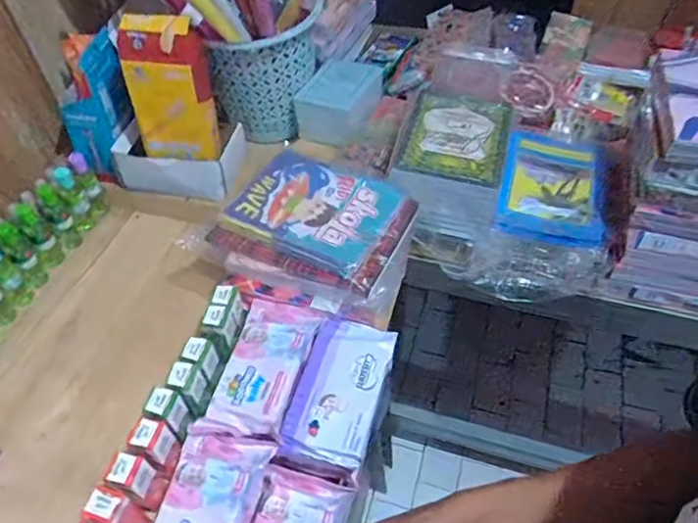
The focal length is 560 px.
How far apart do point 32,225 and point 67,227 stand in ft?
0.183

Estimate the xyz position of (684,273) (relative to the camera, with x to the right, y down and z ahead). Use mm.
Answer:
(454, 17, 763)

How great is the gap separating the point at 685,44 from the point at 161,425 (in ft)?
3.355

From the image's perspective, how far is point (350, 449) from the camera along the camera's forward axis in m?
0.619

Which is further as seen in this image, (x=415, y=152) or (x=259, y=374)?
(x=415, y=152)

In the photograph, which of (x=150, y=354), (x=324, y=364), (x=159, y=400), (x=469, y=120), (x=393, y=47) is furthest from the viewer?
(x=393, y=47)

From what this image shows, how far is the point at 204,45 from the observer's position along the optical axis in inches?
33.94

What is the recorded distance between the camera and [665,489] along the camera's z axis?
0.432 m

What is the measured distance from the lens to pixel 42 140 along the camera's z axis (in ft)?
3.143

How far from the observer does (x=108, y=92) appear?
0.872 metres

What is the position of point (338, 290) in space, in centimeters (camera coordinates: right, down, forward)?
(-1.3, 3.7, 71.4)

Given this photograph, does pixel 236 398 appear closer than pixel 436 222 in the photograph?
Yes

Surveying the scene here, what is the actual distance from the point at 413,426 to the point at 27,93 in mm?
1049

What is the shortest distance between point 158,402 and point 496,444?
95.5cm

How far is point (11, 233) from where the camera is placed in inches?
30.82

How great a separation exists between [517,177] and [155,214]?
1.907 ft

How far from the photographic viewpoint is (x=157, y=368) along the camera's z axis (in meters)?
0.755

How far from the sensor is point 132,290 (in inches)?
33.00

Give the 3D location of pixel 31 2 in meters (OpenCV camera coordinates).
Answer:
(-0.497, -0.406, 0.884)

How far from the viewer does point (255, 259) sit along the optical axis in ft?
2.451

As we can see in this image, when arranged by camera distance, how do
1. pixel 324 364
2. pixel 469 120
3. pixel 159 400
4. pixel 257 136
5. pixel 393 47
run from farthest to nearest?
1. pixel 393 47
2. pixel 257 136
3. pixel 469 120
4. pixel 324 364
5. pixel 159 400

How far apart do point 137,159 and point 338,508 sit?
2.013ft

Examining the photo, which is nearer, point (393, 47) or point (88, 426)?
point (88, 426)
